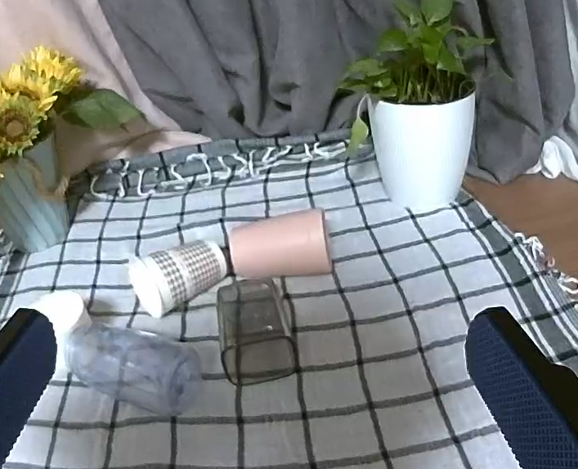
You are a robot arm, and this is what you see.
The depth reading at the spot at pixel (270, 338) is 498 mm.
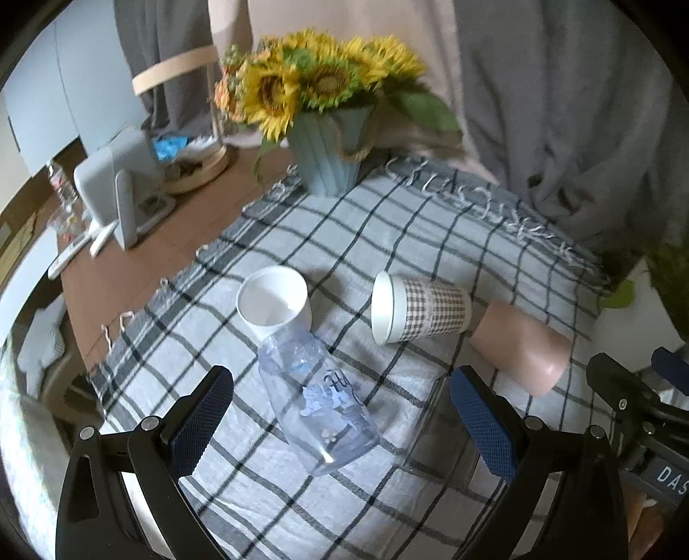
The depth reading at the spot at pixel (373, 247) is 352 mm.
